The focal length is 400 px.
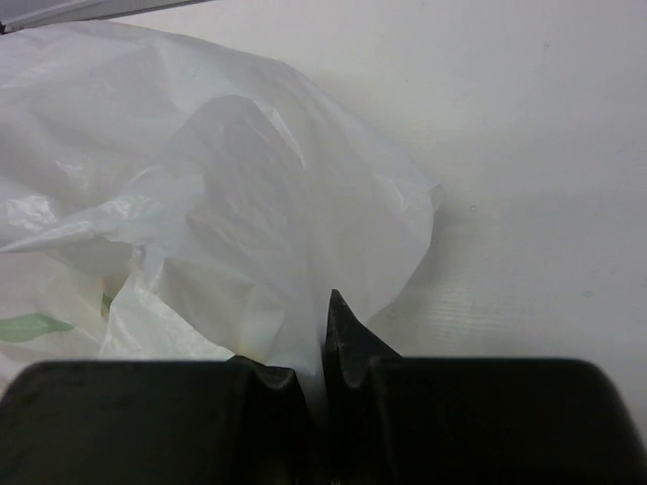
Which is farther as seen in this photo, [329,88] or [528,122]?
[329,88]

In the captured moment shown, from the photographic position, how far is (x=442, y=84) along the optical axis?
0.979 ft

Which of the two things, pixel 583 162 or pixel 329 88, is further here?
pixel 329 88

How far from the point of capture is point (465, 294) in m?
0.257

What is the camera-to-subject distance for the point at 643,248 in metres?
0.230

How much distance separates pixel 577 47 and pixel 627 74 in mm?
36

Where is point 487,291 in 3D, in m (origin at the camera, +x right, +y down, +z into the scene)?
(0.107, 0.032, 0.253)

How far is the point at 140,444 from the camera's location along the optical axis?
1.16 inches

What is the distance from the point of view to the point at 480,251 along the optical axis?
0.855 ft

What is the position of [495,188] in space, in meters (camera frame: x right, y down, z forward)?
(0.119, -0.035, 0.267)

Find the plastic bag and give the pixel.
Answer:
(234,202)

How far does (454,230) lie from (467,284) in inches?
1.46

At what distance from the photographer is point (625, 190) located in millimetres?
240

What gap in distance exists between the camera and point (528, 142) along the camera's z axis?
0.267 m

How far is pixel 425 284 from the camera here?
0.877ft

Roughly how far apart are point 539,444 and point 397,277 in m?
0.211

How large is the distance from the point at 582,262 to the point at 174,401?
269 mm
